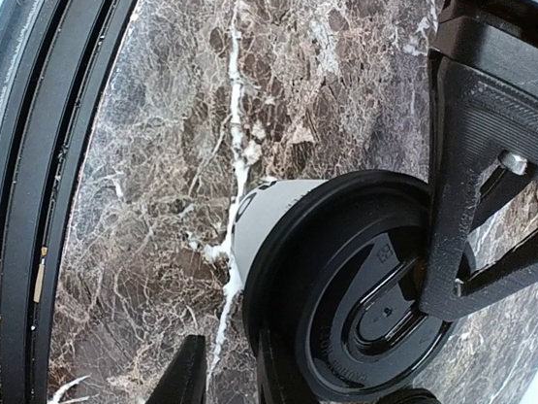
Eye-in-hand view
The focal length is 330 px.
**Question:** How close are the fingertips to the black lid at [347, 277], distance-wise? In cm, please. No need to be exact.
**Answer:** 4 centimeters

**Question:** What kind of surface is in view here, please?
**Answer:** A brown, marble-patterned surface with white veins.

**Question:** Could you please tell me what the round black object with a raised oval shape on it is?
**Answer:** It is the plastic lid of a disposable cup.

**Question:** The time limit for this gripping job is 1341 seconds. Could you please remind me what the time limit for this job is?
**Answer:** The time limit for this job is 1341 seconds.

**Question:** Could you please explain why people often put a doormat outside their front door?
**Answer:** A doormat lets people wipe dirt and moisture off their shoes before they step inside.

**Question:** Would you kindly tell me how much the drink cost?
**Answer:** Sorry, the photo can't show its price.

